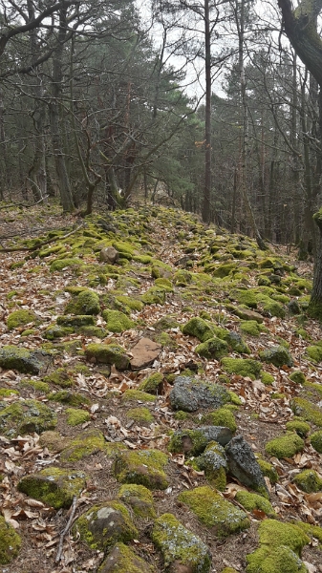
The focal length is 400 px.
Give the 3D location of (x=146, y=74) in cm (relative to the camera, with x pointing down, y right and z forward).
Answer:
(-1006, -68, 1922)

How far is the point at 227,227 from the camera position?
2619 cm

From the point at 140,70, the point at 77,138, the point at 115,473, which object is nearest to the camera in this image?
the point at 115,473

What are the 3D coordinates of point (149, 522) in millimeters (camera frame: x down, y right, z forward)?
(1506, -73, 2574)

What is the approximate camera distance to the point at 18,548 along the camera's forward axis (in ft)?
7.52

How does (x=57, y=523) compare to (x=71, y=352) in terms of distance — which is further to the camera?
(x=71, y=352)

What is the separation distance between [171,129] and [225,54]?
4.02 metres

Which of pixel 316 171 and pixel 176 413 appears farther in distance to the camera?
pixel 316 171

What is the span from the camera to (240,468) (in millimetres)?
3305

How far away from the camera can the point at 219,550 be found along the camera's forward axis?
8.45 feet

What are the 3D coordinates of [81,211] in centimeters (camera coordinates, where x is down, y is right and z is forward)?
(-259, -274, 1395)

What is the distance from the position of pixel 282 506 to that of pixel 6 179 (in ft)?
68.7

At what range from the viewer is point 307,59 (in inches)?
276

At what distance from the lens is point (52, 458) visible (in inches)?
122

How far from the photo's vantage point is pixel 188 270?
408 inches

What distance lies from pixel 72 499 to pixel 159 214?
51.9ft

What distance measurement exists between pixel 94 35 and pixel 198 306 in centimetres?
510

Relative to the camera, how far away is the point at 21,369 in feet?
14.5

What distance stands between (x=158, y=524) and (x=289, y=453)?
6.11 ft

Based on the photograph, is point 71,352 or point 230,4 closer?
point 71,352

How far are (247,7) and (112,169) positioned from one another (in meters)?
7.24

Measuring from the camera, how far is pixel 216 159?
2417 cm

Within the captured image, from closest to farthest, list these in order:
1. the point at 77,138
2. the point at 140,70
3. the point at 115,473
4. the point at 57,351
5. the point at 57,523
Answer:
the point at 57,523 < the point at 115,473 < the point at 57,351 < the point at 77,138 < the point at 140,70
